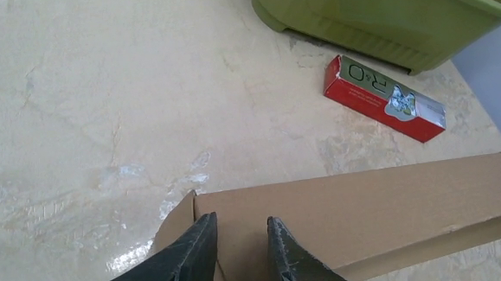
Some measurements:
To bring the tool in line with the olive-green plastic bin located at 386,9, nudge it right.
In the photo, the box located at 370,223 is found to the right of the gripper.
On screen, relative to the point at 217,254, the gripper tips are higher.
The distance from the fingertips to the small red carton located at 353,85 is 359 mm.
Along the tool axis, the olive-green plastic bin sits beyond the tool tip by 354 mm.
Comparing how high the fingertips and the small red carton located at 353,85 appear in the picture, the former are lower.
